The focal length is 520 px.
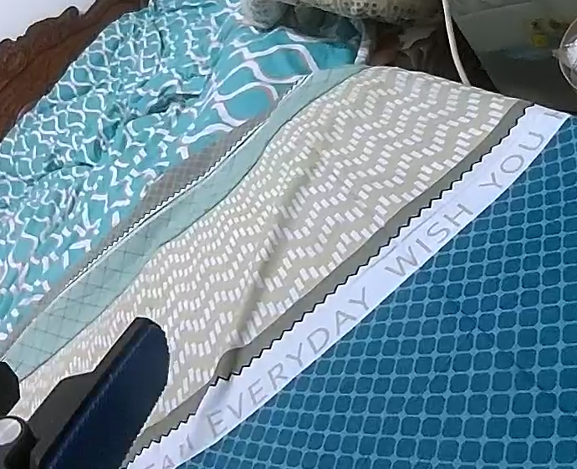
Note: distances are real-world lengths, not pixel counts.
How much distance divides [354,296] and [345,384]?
0.067 metres

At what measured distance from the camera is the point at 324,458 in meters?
0.266

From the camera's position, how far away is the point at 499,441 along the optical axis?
0.688 ft

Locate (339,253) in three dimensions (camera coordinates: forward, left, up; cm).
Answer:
(38.6, -3.8, -1.4)

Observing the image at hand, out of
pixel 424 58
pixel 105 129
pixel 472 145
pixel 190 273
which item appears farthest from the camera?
pixel 105 129

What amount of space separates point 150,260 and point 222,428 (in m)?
0.327

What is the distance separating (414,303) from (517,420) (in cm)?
10.6

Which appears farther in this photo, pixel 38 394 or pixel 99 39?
pixel 99 39

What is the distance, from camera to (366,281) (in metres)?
0.342

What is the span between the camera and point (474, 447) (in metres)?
0.216

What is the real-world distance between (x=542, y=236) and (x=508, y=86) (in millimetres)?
487

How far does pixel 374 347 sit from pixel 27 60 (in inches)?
92.94

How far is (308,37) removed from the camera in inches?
32.63

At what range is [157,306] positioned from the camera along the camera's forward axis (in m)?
0.520

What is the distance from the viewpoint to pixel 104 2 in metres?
2.237

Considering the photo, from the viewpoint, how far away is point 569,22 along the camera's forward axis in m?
0.492

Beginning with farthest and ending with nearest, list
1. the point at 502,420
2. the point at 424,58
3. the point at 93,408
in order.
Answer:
the point at 424,58 → the point at 502,420 → the point at 93,408

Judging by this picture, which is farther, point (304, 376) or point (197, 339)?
point (197, 339)

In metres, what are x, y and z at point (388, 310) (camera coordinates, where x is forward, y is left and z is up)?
(0.311, -0.060, -0.047)

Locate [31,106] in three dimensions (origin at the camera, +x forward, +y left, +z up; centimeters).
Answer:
(211.4, 120.1, 54.4)

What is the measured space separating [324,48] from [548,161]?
578mm

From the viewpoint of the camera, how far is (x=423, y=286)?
0.306 m

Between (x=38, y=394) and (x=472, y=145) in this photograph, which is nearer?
(x=472, y=145)
